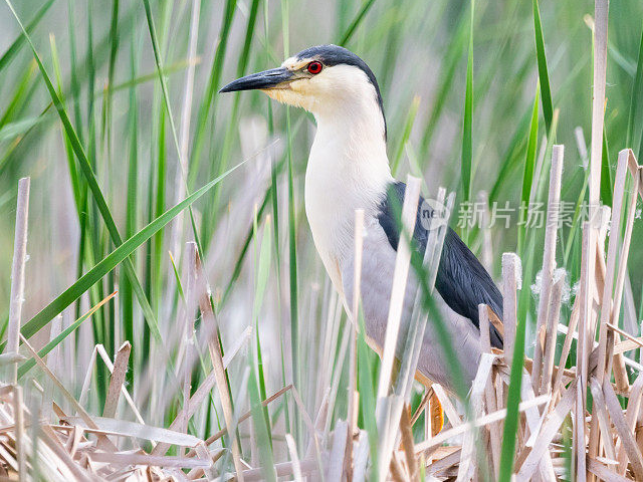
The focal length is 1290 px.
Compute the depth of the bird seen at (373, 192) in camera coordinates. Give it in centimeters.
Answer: From where the picture was taken, the bird seen at (373, 192) is about 157.5 cm away.
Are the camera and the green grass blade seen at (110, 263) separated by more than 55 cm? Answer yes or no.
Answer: yes
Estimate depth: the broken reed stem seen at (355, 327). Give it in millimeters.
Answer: The camera is separated from the broken reed stem seen at (355, 327) by 1107 mm.
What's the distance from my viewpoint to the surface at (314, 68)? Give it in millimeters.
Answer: From the viewpoint of this photo, the surface at (314, 68) is 1559 mm away.
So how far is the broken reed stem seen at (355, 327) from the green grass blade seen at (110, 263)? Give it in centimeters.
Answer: The actual distance between the broken reed stem seen at (355, 327) and the green grass blade seen at (110, 263) is close to 22.1 cm.
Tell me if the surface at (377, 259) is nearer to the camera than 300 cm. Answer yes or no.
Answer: yes
